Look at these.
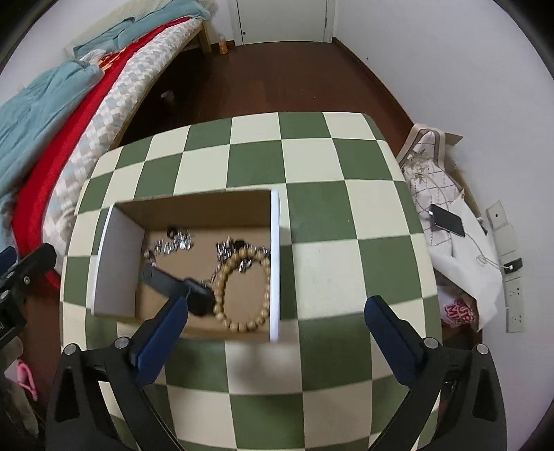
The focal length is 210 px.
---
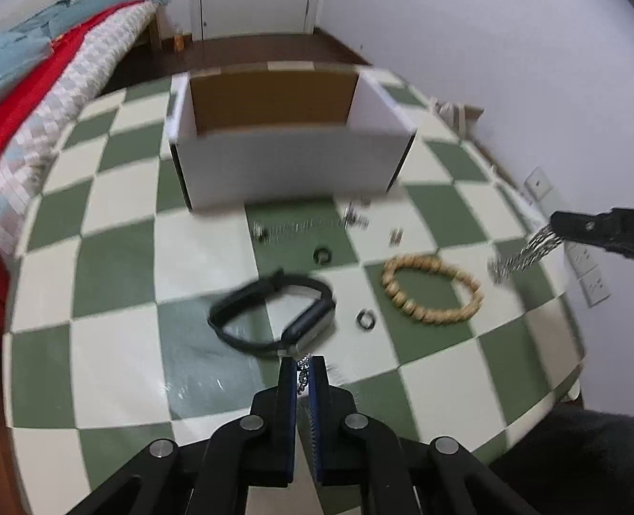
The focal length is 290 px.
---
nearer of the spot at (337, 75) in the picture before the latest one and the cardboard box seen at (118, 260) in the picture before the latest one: The cardboard box seen at (118, 260) in the picture before the latest one.
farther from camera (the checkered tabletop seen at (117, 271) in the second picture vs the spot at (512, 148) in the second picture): The spot at (512, 148) in the second picture.
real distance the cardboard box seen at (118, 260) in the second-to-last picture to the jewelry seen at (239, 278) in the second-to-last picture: 14.1 centimeters.
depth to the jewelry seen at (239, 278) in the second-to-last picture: 22.1 centimeters.
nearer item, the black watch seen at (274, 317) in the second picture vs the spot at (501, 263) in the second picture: The black watch seen at (274, 317) in the second picture.
